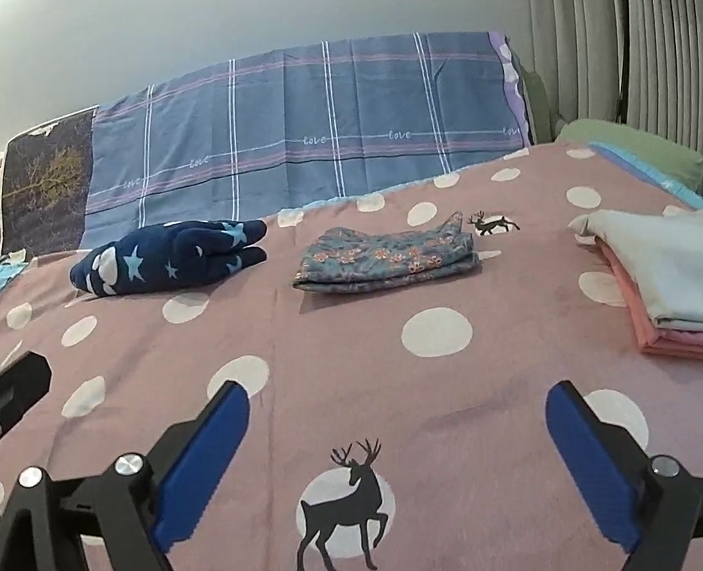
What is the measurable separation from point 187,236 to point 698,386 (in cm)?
62.5

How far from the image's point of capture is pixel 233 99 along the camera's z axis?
1085 mm

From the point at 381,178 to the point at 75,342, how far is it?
0.880 m

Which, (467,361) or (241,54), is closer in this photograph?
(467,361)

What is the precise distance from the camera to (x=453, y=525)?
213 millimetres

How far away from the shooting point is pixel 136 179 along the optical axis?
1.079 m

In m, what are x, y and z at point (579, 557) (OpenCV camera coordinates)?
(0.135, 0.174, 0.169)

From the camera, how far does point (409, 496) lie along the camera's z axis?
0.782 feet

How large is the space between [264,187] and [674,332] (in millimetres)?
1013

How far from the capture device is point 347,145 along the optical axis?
3.587 ft

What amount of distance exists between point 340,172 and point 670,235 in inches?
35.01

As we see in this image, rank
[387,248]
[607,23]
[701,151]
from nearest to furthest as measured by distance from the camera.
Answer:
[387,248] < [701,151] < [607,23]

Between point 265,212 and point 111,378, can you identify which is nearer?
point 111,378

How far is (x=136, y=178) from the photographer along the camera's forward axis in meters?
1.080

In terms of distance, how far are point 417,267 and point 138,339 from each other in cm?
36.1

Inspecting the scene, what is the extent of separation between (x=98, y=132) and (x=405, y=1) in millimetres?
1176

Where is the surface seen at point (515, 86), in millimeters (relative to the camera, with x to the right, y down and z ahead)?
(538, -672, 1115)

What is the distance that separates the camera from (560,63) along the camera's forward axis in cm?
116.0

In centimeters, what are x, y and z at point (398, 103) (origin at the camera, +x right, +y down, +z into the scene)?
(13.5, -55.9, 110.8)

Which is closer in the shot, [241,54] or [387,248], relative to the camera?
[387,248]

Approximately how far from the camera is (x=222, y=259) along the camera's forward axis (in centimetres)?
57.7

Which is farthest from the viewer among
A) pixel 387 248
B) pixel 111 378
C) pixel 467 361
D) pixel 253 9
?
pixel 253 9

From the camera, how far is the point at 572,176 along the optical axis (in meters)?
0.693
